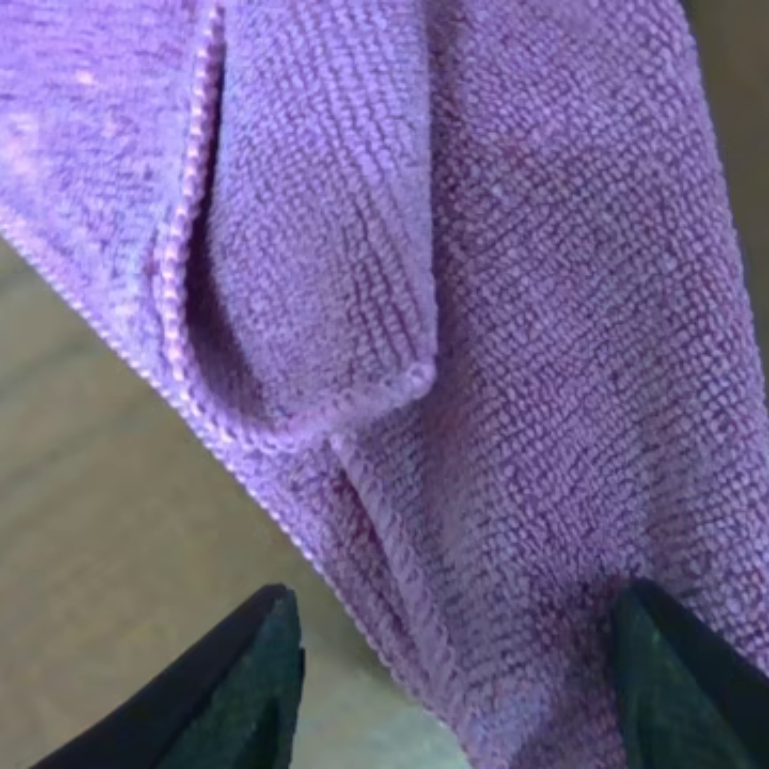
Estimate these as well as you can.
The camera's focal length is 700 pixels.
Prompt: How far away along the pointing direction is the cloth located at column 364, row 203 from the gripper fingertips?
Response: 20 mm

Prompt: The cloth, left of the hand or right of it?
(a) left
(b) right
Response: (a) left

Prompt: Along the gripper frame's vertical axis, how far is the cloth from where the gripper points?
(a) up: 54 mm
(b) down: 54 mm
Response: (a) up: 54 mm

